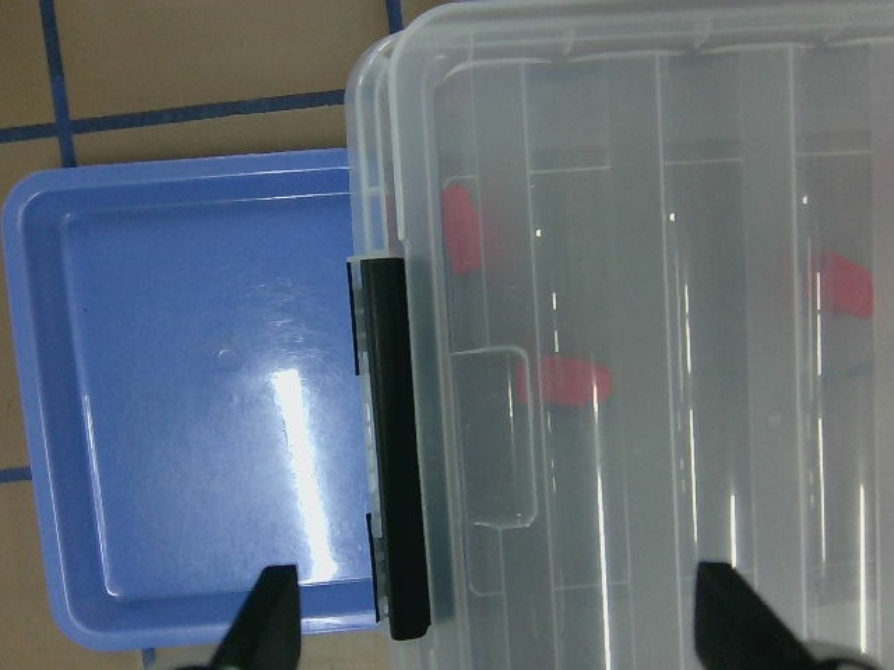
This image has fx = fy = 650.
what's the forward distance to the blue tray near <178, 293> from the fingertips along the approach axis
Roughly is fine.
31 cm
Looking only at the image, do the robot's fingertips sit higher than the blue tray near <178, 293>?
no
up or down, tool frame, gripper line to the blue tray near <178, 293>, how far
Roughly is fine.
up by 6 cm
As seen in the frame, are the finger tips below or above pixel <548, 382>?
below
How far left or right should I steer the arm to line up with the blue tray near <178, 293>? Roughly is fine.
left by 21 cm
